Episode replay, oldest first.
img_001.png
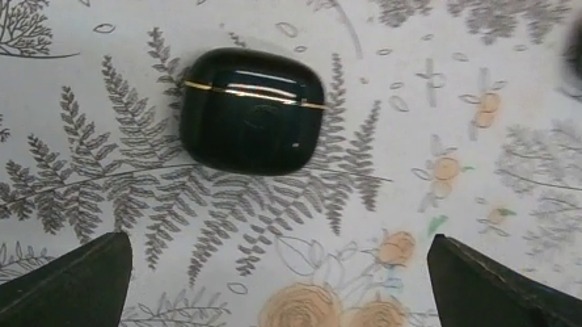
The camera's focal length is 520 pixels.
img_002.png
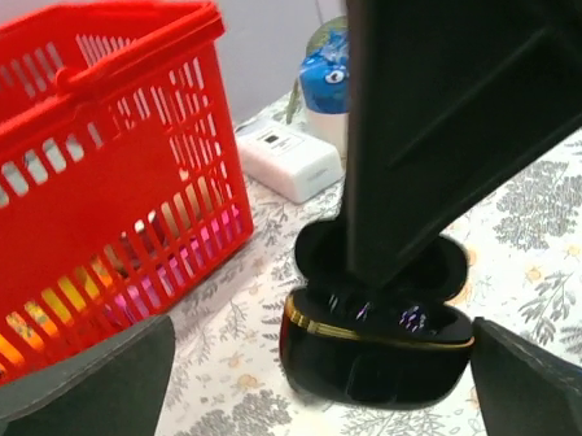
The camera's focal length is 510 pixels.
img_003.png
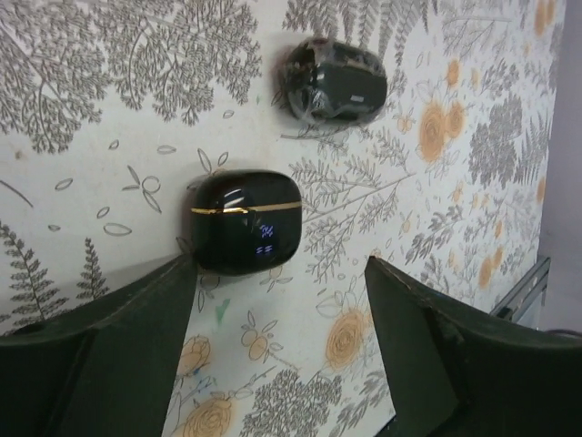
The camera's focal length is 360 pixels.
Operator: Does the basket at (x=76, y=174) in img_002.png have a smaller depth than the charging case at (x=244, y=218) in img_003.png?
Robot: no
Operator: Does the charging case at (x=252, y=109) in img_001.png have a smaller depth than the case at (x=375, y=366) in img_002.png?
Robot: no
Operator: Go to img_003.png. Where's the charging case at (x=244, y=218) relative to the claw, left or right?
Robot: left
